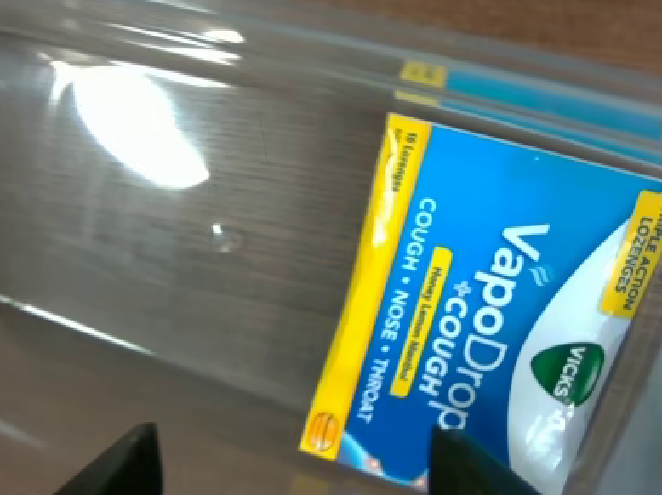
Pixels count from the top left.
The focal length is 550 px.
**Question:** My hand camera: how far up or down to the packet at pixel (516,232) from my aim? [mm]
**Answer:** 12 up

**Question:** Lateral offset, tool tip to the packet at pixel (516,232)? [mm]
**Answer:** 56 to the right

**Question:** how far is the packet at pixel (516,232) in front of gripper along the direction its pointing
[mm] Number only.
**Answer:** 68

